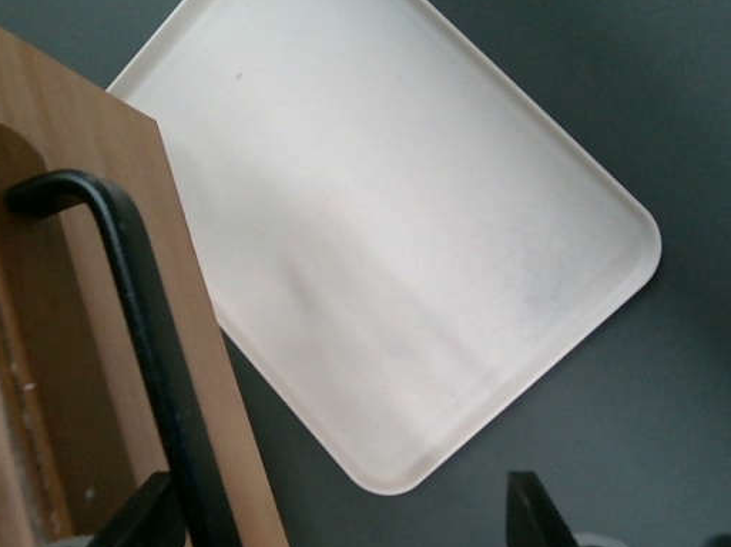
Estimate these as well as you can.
Query: What's the distance to the cream tray at 382,222 from the camera position? It may not be in the frame, in which case answer "NOT_FOUND".
Result: About 39.8 cm.
Query: Find the distance between the surface at 150,100 and the camera.
Result: Roughly 44.1 cm.
Query: Give a pixel on a handle, and its distance along the optical axis in centimeters. It may not be in the frame, in which case answer "NOT_FOUND".
Result: 147,351, 13.9 cm
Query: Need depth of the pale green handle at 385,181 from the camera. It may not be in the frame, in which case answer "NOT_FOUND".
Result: NOT_FOUND
Query: The surface at 492,345 to the surface at 30,252, how far?
Result: Roughly 29.3 cm.
